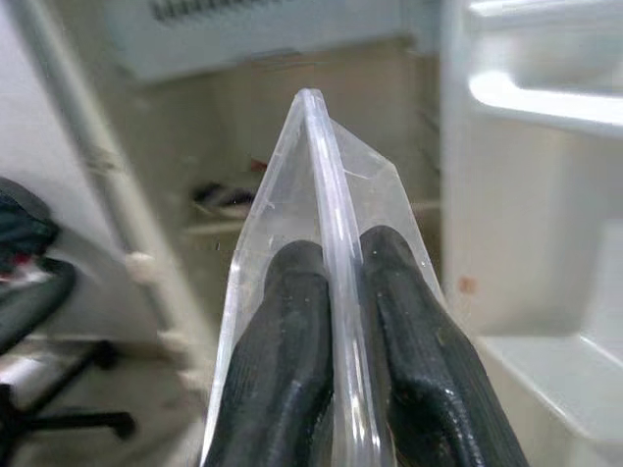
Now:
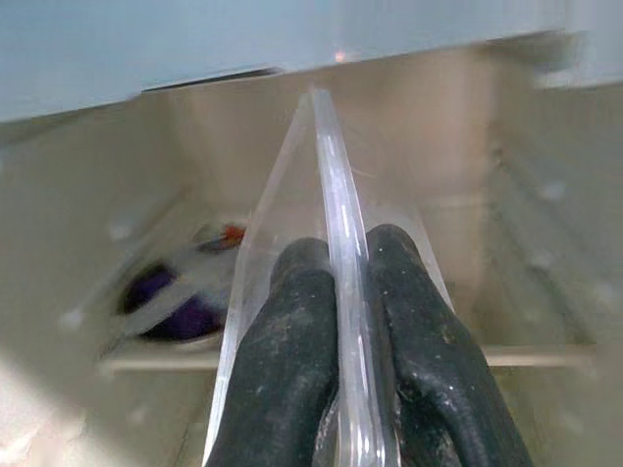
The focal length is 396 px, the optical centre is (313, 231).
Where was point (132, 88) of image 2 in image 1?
[222, 59]
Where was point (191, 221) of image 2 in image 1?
[226, 166]
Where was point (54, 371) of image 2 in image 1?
[166, 217]
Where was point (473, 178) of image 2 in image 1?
[404, 132]
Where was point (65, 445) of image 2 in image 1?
[171, 259]
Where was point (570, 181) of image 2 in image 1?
[437, 111]
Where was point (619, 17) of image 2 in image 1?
[406, 22]
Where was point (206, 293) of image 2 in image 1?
[243, 187]
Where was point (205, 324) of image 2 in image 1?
[244, 199]
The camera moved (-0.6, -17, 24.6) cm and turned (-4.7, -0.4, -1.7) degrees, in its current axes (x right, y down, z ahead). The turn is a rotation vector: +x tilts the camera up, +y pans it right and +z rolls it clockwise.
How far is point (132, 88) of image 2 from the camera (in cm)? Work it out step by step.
In image 1: (222, 59)
Lens distortion: small
Without the rotation = (222, 59) rotated by (4.7, 0.4, 1.7) degrees = (227, 16)
Shift in x = 227 - 132 = 95 px
Pixels from centre = 227 - 313 = -86 px
Depth = (focal length · move right - pixels from centre · move ahead) / shift = (396 · (-0.6) - (-86) · 24.6) / 95 = (-237.6 - (-2115.6)) / 95 = 1878 / 95 = 19.8 cm
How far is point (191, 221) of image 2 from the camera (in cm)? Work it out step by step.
In image 1: (226, 166)
Lens distortion: small
Without the rotation = (226, 166) rotated by (4.7, 0.4, 1.7) degrees = (230, 130)
Shift in y = 130 - 221 = -91 px
Pixels from centre = 130 - 231 = -101 px
Depth = (focal length · move down - pixels from centre · move ahead) / shift = (396 · (-17) - (-101) · 24.6) / (-91) = (-6732 - (-2484.6)) / (-91) = -4247.4 / (-91) = 46.7 cm
